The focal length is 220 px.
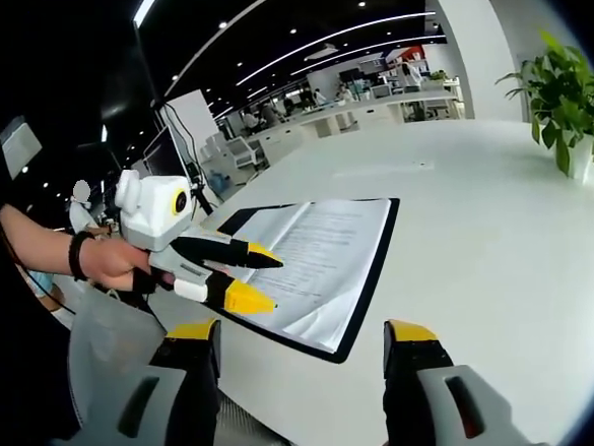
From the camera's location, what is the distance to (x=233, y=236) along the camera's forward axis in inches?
20.85

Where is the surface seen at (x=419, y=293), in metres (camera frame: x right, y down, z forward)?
(0.143, 0.080, 0.210)

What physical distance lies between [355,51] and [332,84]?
4.608 feet

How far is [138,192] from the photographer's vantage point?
0.524 feet

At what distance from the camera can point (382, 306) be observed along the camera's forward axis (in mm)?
220

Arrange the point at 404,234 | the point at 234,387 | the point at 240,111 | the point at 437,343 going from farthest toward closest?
1. the point at 240,111
2. the point at 404,234
3. the point at 234,387
4. the point at 437,343

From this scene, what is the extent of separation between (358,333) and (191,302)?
31.8 cm

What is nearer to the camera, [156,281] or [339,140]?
[156,281]

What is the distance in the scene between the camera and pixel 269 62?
4361 millimetres

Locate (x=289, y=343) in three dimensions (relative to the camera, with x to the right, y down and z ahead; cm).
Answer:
(-0.8, 14.1, 22.2)

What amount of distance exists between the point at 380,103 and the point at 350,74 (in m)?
3.53

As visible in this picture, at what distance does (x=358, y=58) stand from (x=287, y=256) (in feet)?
21.24

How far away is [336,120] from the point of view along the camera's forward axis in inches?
127.03

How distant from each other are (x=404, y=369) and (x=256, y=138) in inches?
139.35

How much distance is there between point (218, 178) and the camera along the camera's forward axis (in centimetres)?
399.3

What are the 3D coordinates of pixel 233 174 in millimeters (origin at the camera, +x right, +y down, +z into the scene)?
(-1187, -913, 3794)

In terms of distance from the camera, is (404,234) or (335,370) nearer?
(335,370)

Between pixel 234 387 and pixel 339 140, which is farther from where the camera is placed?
pixel 339 140

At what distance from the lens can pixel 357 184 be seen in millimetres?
504

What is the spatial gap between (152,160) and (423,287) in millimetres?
997

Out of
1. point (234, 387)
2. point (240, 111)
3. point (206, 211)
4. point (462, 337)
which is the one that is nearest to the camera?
point (462, 337)

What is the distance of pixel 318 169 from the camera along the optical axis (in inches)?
28.15

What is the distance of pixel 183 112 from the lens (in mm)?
3776
